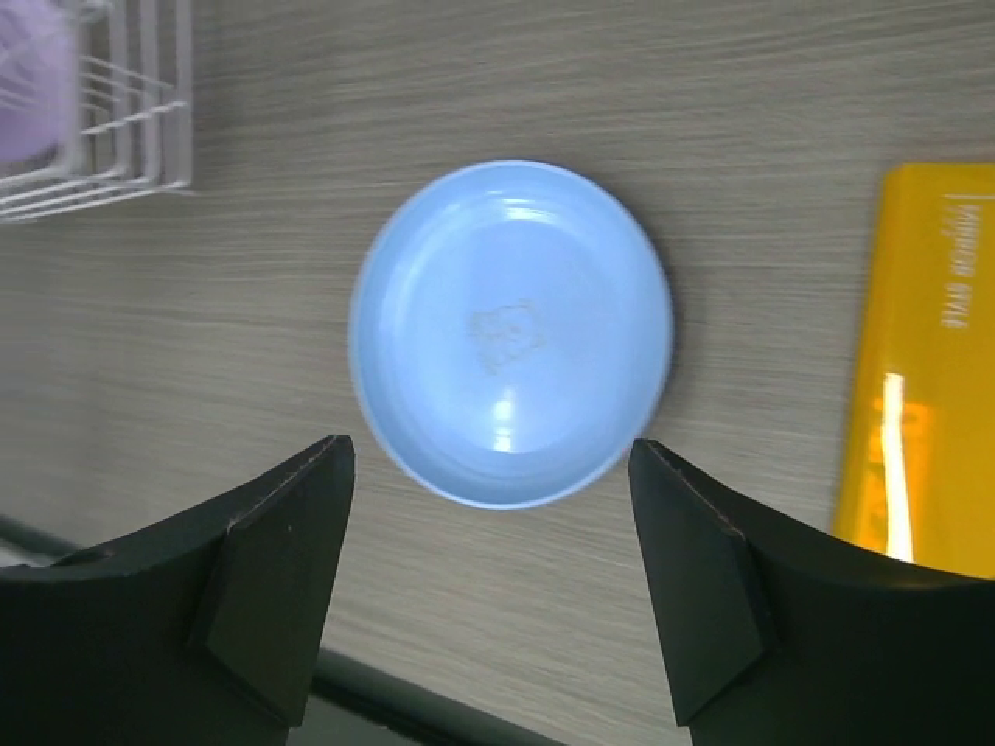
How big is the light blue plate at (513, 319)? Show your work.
Actual size ≈ 19.4 cm
Edge pixels: (511, 162), (511, 508)
Apparent size = 508 − 162 = 346 px
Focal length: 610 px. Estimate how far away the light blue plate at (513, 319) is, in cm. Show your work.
Distance from the camera = focal length × actual size / apparent size = 610 × 19.4 / 346 = 34.2 cm
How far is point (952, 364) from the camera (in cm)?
25.8
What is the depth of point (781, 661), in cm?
7.0
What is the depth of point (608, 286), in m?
0.336
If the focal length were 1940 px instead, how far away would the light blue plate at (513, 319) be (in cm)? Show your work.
Distance from the camera = focal length × actual size / apparent size = 1940 × 19.4 / 346 = 108.8 cm
